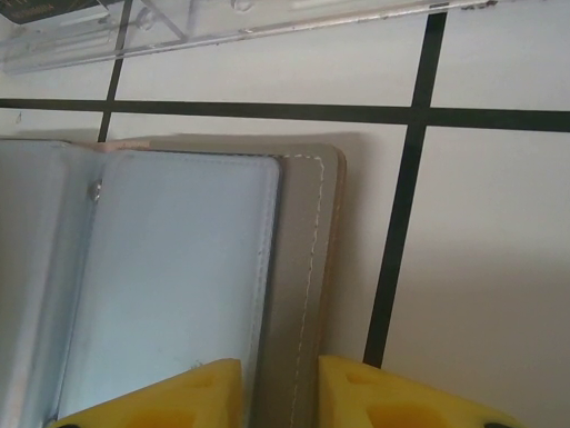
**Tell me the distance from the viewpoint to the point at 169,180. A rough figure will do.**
around 0.11 metres

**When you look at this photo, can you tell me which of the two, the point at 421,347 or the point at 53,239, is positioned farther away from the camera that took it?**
the point at 53,239

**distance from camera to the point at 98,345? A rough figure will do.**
around 0.12 metres

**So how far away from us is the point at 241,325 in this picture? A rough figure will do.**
around 0.10 metres

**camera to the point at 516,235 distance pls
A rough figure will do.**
around 0.08 metres

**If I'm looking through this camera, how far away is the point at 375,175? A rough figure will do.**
around 0.10 metres

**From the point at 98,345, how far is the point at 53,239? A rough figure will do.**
around 0.03 metres

